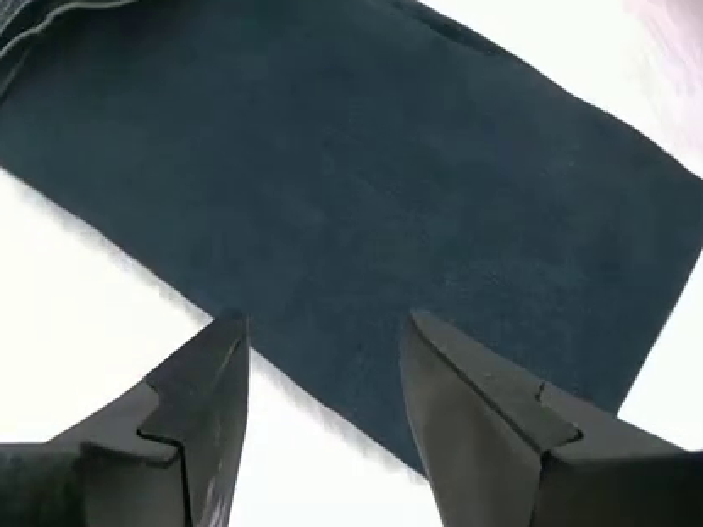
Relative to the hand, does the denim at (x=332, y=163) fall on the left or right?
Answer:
From what I can see, right.
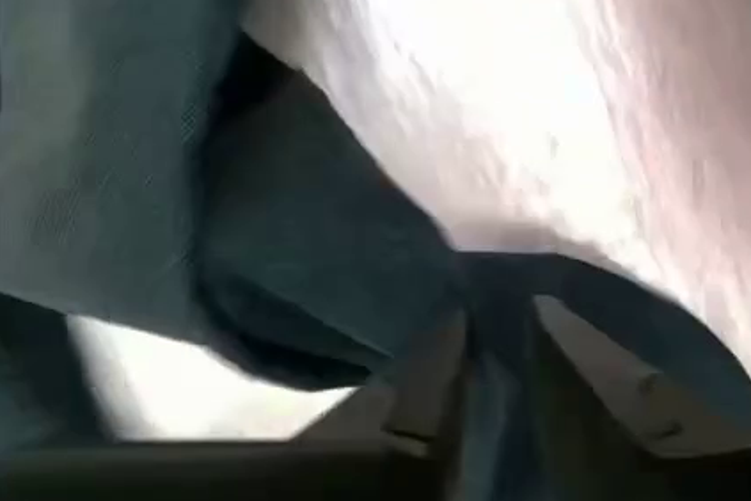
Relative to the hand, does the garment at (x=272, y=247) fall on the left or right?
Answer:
From what I can see, left.
